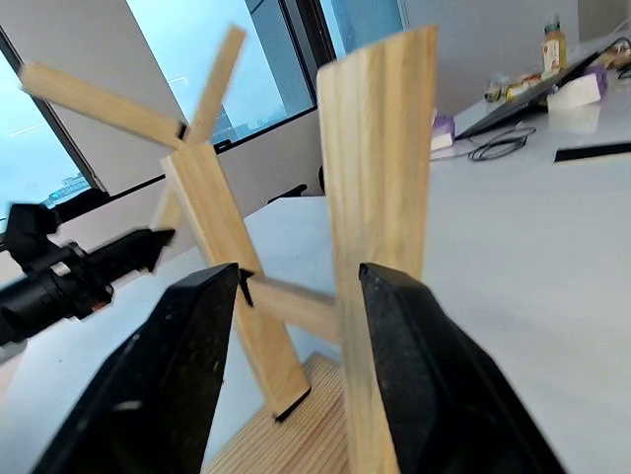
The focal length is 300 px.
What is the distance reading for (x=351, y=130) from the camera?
8.2 centimetres

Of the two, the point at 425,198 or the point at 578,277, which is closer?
the point at 425,198

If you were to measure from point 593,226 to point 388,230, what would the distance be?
359 millimetres

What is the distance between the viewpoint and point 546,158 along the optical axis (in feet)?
1.667

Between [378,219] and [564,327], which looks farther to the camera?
[564,327]

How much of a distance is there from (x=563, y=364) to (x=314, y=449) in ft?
0.605

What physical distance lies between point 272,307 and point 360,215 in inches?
4.70

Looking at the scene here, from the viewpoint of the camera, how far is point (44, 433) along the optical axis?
1.192 feet

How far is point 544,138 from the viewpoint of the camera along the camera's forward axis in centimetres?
58.2

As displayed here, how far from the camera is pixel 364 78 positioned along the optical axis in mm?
75

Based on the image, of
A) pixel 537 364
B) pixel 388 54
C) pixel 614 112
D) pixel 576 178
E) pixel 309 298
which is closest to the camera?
pixel 388 54

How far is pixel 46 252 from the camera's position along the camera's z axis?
230mm

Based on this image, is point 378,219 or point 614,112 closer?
point 378,219

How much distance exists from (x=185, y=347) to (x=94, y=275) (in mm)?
226

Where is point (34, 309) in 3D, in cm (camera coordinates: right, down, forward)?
(-20.4, 4.2, 22.3)

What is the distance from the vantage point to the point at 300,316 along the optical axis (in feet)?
0.562

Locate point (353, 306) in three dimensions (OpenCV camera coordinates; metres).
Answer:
(0.017, 0.019, 0.109)

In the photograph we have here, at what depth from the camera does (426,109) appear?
8.8 centimetres

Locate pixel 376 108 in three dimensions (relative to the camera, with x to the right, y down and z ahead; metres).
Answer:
(0.018, -0.038, 0.078)

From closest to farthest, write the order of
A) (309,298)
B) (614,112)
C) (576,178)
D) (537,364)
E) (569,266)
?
(309,298), (537,364), (569,266), (576,178), (614,112)

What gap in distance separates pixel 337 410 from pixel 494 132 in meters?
0.783

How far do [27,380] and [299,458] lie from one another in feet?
1.873

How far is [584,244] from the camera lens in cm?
30.2
